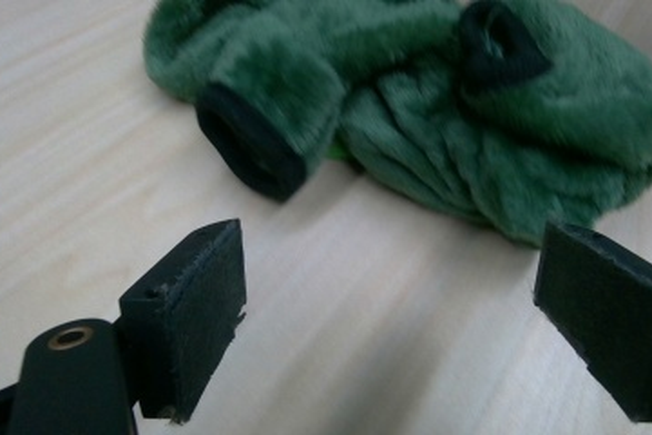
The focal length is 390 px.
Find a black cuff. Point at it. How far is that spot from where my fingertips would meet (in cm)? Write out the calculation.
Where the fingertips would meet: at (390, 243), depth ≈ 11.4 cm
Black cuff: at (259, 156), depth ≈ 14.5 cm
Forward = object depth − fingertip depth = 14.5 − 11.4 = 3.1 cm
Right of the fingertips ≈ -4.5 cm
Down from the fingertips ≈ -3.0 cm
Straight-line distance = √(forward² + right² + down²) = √(3.1² + (-4.5)² + (-3.0)²) = 6.2 cm
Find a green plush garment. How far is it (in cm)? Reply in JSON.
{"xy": [498, 109], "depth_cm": 12.8}
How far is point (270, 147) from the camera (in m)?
0.140
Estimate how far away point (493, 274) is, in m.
0.154
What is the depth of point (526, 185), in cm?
13.2
